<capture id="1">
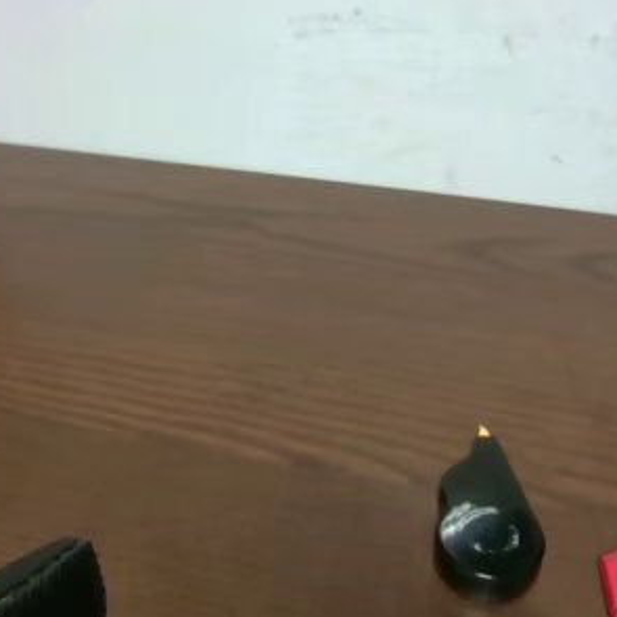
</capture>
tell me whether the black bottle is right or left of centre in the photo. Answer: Right
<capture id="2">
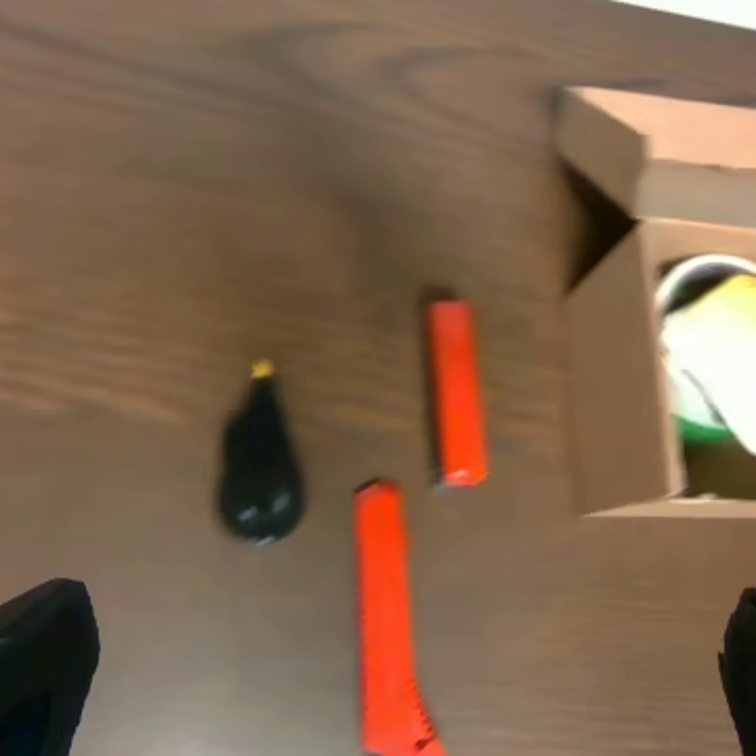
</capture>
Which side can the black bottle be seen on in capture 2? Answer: Left
